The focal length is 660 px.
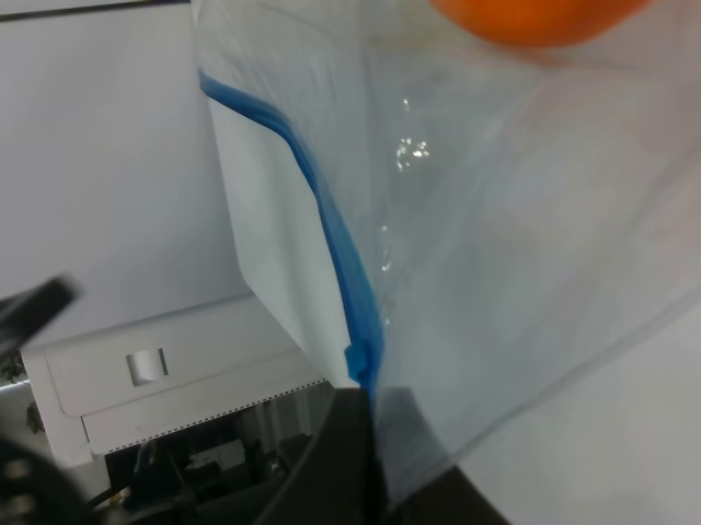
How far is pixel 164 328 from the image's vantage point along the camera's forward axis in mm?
992

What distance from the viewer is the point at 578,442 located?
11.33 inches

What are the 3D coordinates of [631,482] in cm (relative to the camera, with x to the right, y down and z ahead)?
(11.3, 8.7, 26.7)

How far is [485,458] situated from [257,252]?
0.391m

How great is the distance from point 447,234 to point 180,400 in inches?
33.05

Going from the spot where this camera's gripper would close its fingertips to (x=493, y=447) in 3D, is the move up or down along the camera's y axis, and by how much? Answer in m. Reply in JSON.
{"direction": "down", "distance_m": 0.064}

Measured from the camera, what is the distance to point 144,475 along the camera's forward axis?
2581 mm

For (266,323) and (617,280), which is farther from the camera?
(266,323)

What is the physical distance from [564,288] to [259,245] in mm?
443

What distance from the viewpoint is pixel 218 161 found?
2.513 ft

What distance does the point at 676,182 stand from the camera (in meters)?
0.214

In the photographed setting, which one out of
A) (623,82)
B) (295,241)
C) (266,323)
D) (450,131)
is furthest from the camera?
(266,323)

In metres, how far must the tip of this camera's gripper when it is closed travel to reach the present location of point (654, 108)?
0.156

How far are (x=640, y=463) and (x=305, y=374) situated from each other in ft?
3.034

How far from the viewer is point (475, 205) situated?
313 mm

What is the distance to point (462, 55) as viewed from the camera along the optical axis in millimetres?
298

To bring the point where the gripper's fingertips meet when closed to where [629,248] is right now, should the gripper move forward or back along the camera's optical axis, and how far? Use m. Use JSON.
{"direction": "forward", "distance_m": 0.118}

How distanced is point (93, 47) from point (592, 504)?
60.3cm

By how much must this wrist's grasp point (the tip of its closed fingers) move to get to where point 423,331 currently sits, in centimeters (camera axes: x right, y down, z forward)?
(3.8, 0.6, 24.8)

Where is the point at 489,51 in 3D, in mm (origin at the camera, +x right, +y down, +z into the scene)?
(60, -91, 281)

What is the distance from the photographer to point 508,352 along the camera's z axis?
0.312 meters

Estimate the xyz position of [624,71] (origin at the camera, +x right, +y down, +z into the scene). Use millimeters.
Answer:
(92, -65, 221)

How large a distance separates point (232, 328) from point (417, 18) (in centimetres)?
78.2

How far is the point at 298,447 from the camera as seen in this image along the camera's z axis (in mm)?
580

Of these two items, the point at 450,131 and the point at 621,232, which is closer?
the point at 621,232

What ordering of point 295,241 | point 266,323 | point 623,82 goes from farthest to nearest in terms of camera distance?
point 266,323 → point 295,241 → point 623,82

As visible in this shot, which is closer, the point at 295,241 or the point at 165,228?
the point at 295,241
